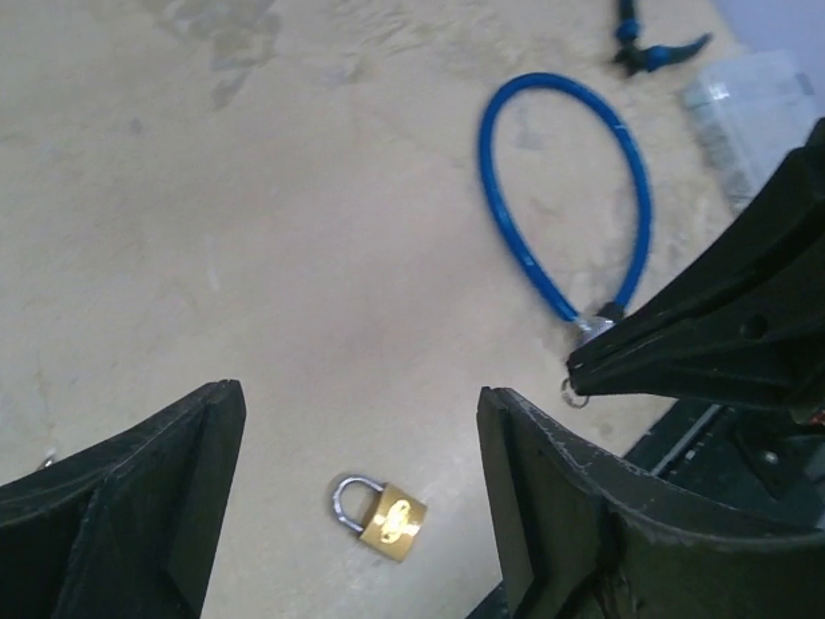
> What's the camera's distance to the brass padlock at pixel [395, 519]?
The depth is 34 centimeters.
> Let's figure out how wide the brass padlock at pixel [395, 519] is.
I'd estimate 4 centimeters.
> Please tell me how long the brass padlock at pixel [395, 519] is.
Best guess, 5 centimeters.
